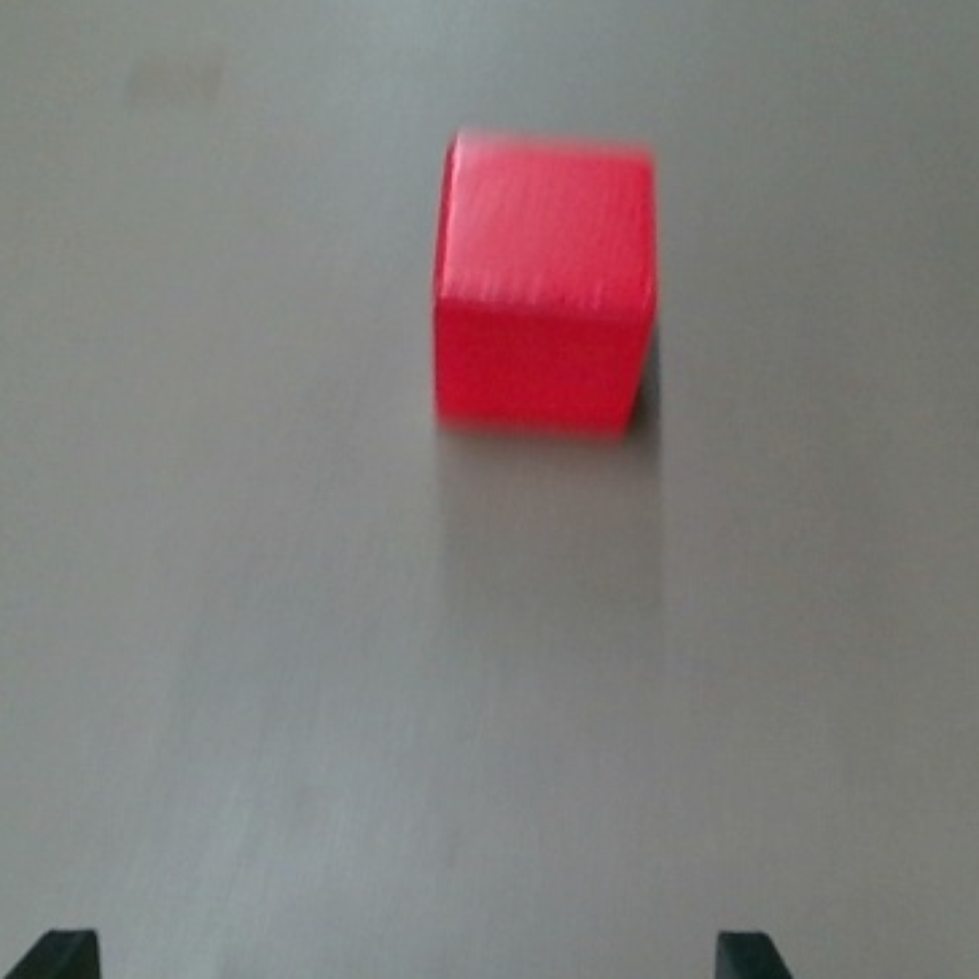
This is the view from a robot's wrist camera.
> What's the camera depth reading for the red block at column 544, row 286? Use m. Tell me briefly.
Close to 0.221 metres.
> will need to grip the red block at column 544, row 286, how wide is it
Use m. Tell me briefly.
Looks like 0.048 metres.
